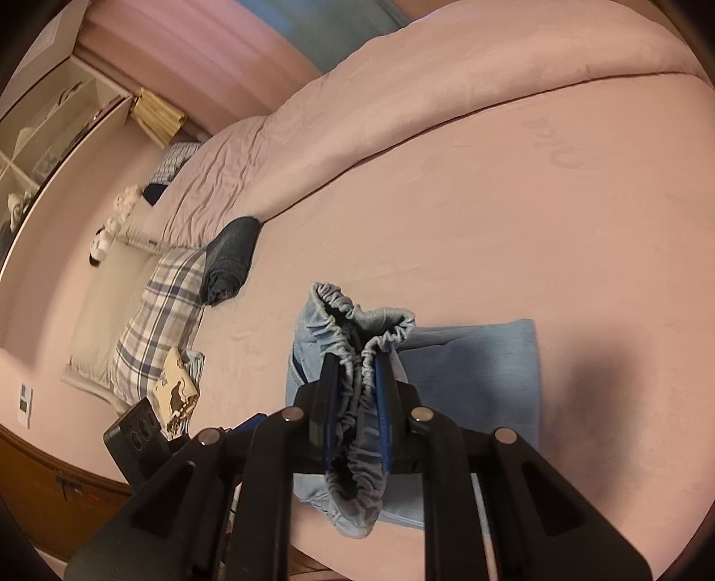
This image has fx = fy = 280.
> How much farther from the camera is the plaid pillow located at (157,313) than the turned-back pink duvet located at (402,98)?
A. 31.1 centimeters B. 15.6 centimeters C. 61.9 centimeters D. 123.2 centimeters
A.
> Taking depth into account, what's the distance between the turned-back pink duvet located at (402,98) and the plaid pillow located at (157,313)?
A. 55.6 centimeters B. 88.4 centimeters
B.
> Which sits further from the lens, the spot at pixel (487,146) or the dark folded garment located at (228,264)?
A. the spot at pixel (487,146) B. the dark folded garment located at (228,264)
B.
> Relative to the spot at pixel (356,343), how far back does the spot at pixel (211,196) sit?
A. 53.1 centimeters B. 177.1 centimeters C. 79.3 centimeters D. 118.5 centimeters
C.
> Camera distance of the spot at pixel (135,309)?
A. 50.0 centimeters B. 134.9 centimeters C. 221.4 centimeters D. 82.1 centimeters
D.
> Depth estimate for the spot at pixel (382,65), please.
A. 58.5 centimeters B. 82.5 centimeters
A.
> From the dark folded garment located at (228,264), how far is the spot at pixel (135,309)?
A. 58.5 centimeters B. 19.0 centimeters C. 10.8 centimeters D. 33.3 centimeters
A.
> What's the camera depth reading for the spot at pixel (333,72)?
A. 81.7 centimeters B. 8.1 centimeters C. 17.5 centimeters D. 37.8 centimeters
A.
